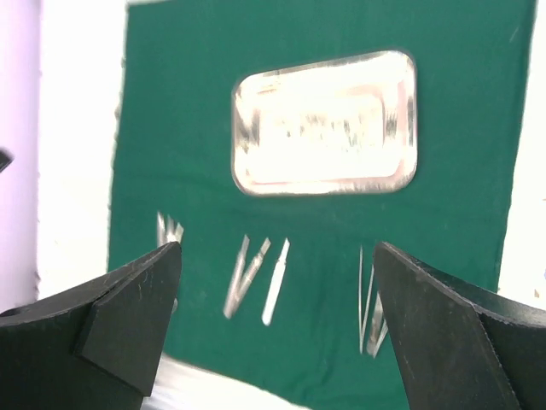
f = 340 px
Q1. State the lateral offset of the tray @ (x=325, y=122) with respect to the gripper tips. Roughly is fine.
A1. 61 mm to the right

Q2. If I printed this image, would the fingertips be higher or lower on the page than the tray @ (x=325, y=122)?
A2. Lower

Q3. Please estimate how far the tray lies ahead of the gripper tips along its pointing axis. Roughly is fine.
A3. Approx. 290 mm

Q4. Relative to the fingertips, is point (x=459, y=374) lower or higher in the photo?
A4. Lower

